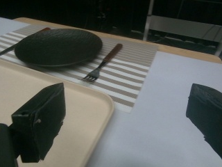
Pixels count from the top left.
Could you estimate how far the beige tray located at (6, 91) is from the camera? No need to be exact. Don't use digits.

Two hundred sixty-five millimetres.

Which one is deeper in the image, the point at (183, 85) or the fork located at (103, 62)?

The fork located at (103, 62).

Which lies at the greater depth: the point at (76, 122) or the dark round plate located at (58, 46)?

The dark round plate located at (58, 46).

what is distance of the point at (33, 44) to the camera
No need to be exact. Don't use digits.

Three hundred eighty-seven millimetres.

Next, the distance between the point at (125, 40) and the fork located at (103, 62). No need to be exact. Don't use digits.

One hundred sixty-eight millimetres.

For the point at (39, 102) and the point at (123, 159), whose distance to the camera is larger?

The point at (123, 159).

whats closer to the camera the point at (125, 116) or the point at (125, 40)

The point at (125, 116).

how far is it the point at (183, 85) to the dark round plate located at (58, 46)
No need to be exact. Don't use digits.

Three hundred fourteen millimetres.

